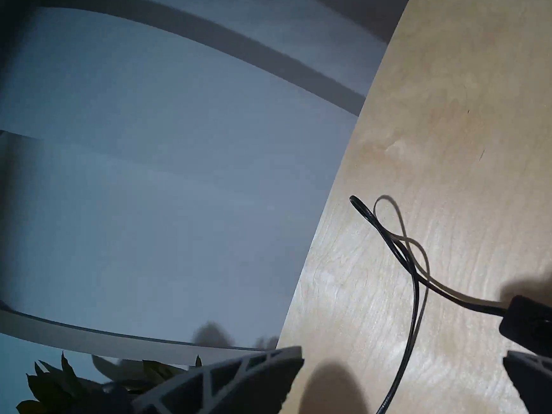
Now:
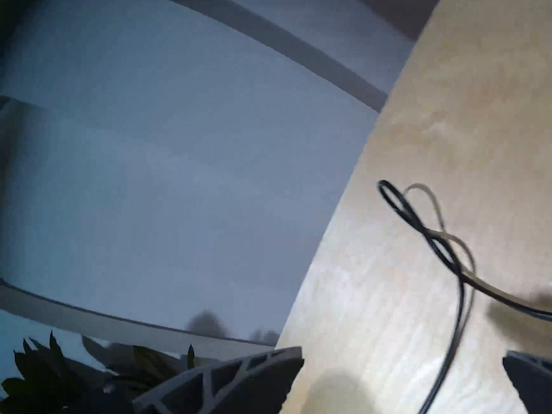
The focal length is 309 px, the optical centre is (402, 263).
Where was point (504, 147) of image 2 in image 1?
[447, 162]
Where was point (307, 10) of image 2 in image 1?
[286, 24]
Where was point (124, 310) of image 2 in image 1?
[131, 327]
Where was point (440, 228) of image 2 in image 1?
[402, 233]
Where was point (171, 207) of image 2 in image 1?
[169, 225]
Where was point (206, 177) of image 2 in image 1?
[200, 193]
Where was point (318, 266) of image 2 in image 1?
[308, 272]
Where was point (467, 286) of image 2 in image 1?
[420, 283]
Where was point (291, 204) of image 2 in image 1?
[285, 214]
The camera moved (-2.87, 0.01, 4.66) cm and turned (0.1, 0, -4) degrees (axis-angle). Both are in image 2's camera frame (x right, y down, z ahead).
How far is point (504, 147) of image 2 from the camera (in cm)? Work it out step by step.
Same point in image 1: (447, 162)
Lens distortion: small
With the camera's turn undone = (447, 162) rotated by (-0.1, 0, 4) degrees = (454, 166)
Shift in x = 454 - 504 = -50 px
Pixels from centre = 454 - 402 = 52 px
Depth = (focal length · move right - pixels from centre · move ahead) / shift = (309 · (-2.87) - 52 · 4.66) / (-50) = (-886.83 - 242.32) / (-50) = -1129.15 / (-50) = 22.6 cm
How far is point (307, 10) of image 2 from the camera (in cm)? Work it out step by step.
Same point in image 1: (286, 24)
Lens distortion: too large to triangulate
Estimated depth ≈ 126.9 cm
